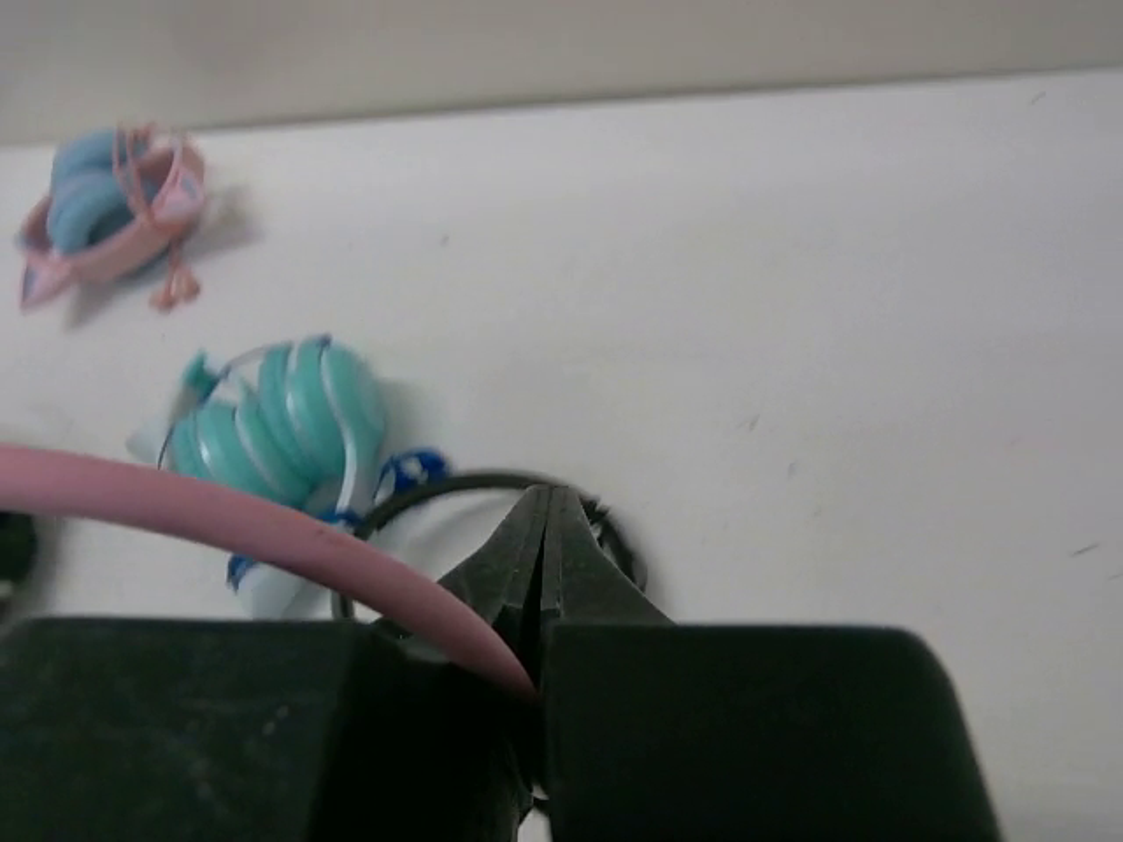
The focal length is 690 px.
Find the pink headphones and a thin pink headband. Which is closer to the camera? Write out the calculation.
Pink headphones: at (127, 197), depth ≈ 53.2 cm
Thin pink headband: at (309, 553), depth ≈ 6.5 cm
Comparison: 6.5 < 53.2
Answer: thin pink headband
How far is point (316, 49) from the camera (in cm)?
57.1
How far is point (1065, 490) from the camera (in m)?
0.365
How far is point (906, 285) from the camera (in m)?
0.442
